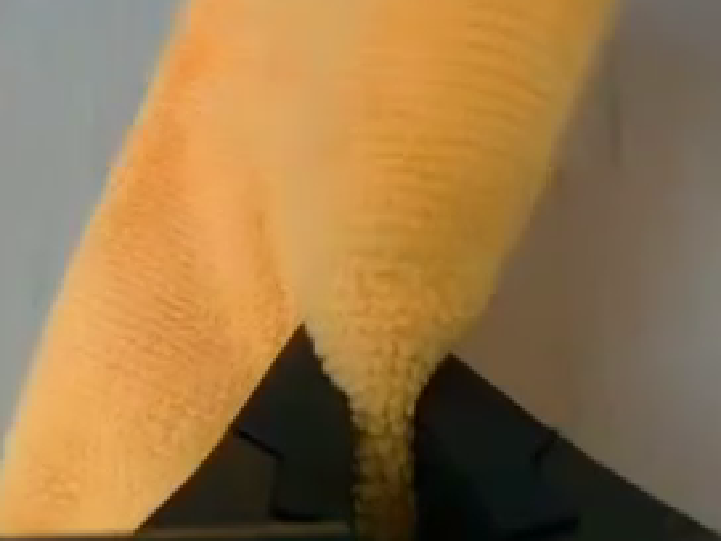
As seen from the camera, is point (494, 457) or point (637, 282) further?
point (637, 282)

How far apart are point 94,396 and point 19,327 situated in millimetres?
62

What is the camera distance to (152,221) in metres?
0.15

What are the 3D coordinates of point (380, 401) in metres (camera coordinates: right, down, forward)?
(0.002, 0.013, 0.086)

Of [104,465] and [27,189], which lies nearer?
[104,465]

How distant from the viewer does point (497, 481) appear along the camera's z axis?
6.9 centimetres

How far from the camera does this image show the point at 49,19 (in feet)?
0.69

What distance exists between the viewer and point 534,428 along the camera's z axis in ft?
0.26

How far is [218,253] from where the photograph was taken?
0.14m

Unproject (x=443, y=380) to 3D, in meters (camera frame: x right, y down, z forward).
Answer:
(0.008, 0.011, 0.089)

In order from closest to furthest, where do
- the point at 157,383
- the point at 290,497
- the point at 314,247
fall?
the point at 290,497, the point at 314,247, the point at 157,383

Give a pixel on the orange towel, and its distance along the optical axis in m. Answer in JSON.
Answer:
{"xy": [356, 168], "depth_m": 0.095}

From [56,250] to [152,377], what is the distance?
69mm

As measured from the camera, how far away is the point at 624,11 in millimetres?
151

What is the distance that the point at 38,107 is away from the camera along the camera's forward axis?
0.21 meters

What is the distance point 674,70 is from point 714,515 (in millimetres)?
71

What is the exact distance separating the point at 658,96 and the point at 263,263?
0.235 ft

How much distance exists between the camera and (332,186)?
0.10 metres
